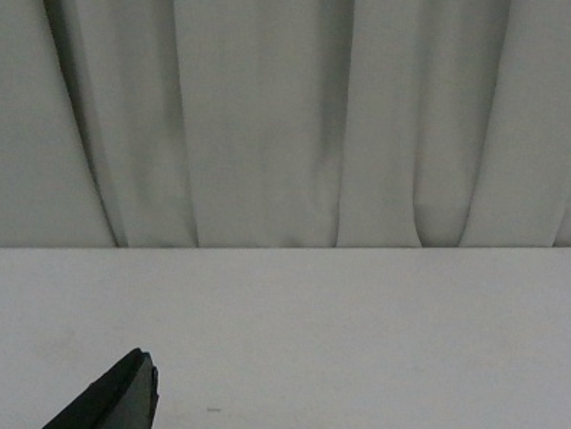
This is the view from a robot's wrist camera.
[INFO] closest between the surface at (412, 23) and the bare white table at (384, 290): The surface at (412, 23)
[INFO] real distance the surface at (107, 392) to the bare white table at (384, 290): 0.473 meters
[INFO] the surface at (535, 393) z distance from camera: 0.425 meters
